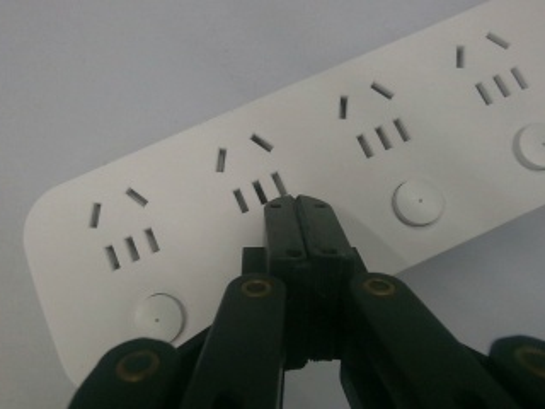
Query: depth check: the spot at pixel (218, 89) beyond the spot at pixel (474, 63)? (yes/no)
Result: yes
Query: Estimate the camera's range to the spot at pixel (513, 287). (Unit: meters) Digits only.
Result: 0.14
Query: Estimate depth: the spot at pixel (89, 109). (Unit: meters) Digits only.
Result: 0.15
Query: From the camera, how far is the spot at pixel (86, 51) (meters)? Digits only.
Result: 0.16
Query: Camera-to-spot at pixel (34, 63) range (meters)? Digits only.
Result: 0.16
Query: Give me the depth of the spot at pixel (424, 273). (Unit: meters) Digits only.
Result: 0.14
